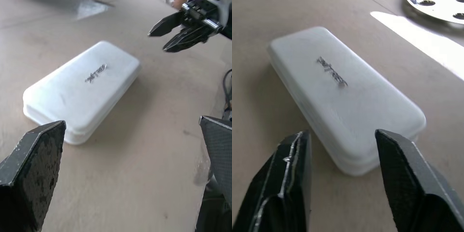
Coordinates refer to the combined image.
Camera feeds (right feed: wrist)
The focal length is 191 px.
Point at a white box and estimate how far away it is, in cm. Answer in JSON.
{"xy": [345, 94], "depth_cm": 16.9}
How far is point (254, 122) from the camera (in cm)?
19.3
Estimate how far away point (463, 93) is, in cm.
19.9
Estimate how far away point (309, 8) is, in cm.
34.8
